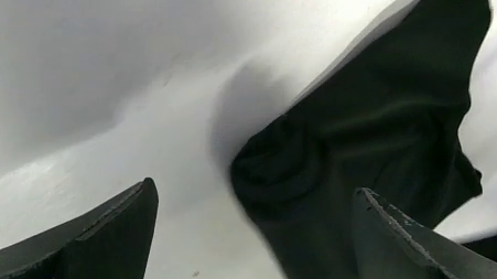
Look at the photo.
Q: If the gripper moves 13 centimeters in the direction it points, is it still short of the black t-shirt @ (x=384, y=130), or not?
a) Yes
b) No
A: b
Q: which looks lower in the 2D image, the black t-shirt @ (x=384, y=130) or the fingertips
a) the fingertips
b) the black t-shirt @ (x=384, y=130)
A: a
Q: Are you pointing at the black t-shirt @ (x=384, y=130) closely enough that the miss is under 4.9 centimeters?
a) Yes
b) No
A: b
